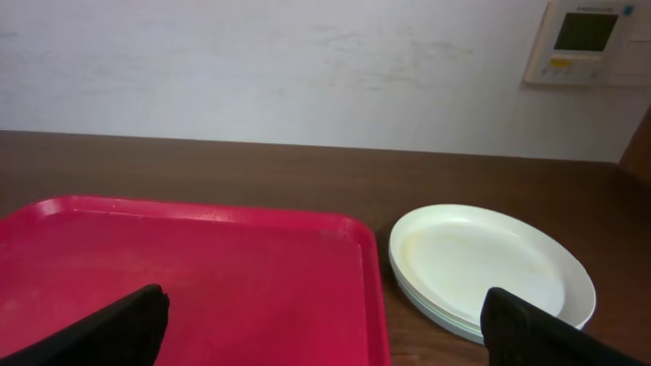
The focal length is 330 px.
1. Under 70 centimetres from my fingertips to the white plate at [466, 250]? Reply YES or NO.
YES.
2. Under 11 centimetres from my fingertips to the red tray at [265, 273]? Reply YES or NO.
NO.
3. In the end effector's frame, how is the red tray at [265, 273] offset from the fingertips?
5.8 centimetres to the left, 15.2 centimetres down, 19.2 centimetres forward.
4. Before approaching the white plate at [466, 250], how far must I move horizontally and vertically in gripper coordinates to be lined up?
16.2 centimetres to the right, 15.5 centimetres down.
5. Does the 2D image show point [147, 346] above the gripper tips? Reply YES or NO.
NO.
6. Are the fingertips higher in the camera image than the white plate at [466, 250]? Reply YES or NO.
NO.
